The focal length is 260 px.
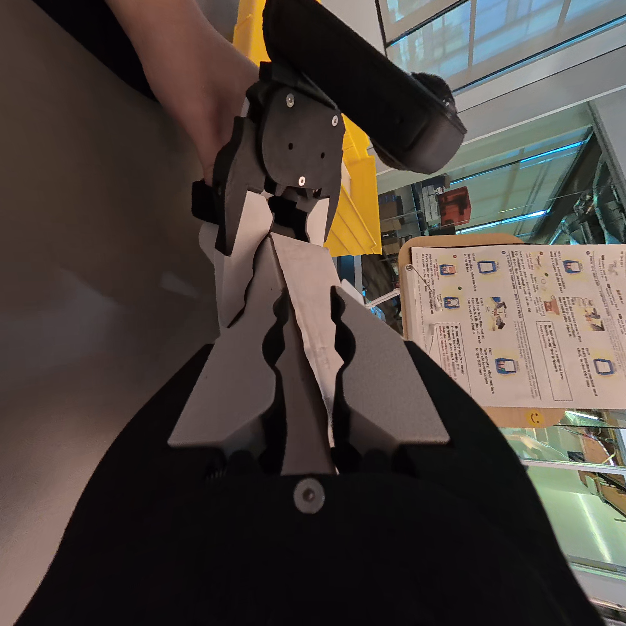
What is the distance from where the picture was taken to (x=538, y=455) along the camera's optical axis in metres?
3.445

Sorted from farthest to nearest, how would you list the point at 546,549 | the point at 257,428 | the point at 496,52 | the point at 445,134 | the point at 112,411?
the point at 496,52 > the point at 112,411 > the point at 445,134 > the point at 257,428 > the point at 546,549

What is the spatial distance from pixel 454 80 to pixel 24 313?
3.777 metres

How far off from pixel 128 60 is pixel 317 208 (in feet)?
0.540

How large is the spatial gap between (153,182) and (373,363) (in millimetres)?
217

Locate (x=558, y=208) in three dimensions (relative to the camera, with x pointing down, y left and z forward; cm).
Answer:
(-168.6, -396.9, 423.8)

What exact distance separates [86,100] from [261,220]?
13.6cm

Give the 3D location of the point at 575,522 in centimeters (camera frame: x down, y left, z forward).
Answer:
(242.1, -304.4, 304.0)

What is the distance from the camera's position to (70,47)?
0.535ft

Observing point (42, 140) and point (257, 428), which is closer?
point (257, 428)

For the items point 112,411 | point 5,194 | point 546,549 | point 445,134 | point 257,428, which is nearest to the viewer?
point 546,549

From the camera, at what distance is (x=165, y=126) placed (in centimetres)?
21.9

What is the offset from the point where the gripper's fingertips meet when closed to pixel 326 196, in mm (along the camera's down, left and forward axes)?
(-77, -12, 50)

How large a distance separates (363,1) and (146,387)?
3171 millimetres

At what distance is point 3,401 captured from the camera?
0.399 ft

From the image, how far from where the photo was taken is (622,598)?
2.521m

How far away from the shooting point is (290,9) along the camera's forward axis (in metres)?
0.123

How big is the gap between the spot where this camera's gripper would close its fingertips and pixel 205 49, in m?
0.155

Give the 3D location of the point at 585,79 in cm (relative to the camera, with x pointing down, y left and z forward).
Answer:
(-213.0, -248.0, 239.4)

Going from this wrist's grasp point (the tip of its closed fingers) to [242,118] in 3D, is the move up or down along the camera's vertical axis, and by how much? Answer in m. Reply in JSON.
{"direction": "up", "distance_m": 0.084}

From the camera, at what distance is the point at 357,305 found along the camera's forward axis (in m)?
0.115

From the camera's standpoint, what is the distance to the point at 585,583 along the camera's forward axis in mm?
2675

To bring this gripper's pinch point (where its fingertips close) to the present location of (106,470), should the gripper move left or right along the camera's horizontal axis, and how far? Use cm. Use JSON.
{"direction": "left", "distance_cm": 4.4}

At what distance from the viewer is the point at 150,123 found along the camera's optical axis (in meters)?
0.206

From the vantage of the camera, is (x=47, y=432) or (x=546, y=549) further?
(x=47, y=432)

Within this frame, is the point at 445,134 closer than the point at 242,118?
Yes

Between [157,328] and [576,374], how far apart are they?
58.5 centimetres
